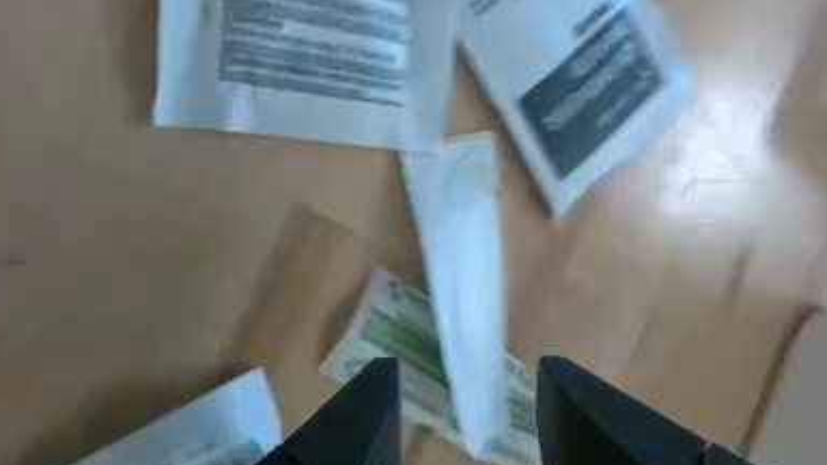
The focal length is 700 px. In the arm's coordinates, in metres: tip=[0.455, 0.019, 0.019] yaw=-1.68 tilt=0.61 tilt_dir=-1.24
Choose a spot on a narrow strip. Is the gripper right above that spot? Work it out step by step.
Narrow strip: at (457, 280)
Spot straight below the gripper: (393, 358)
Gap right in the picture ≈ 0.013 m
Gap up in the picture ≈ 0.013 m
Picture right, in the arm's axes = (cos(yaw), sin(yaw)) = (cos(-1.68), sin(-1.68)) = (-0.109, -0.994)
Picture up, in the arm's axes = (-sin(yaw), cos(yaw)) = (0.994, -0.109)
Move = gap right × picture right + gap up × picture up = 0.013 × (-0.109, -0.994) + 0.013 × (0.994, -0.109) = (0.012, -0.014) m
Target = tip + move = (0.455, 0.019) + (0.012, -0.014) = (0.467, 0.005) m
Length of the move = √(0.012² + (-0.014)²) = 0.018 m
Lined up (within 0.02 m)? 0.018 < 0.02, so yes
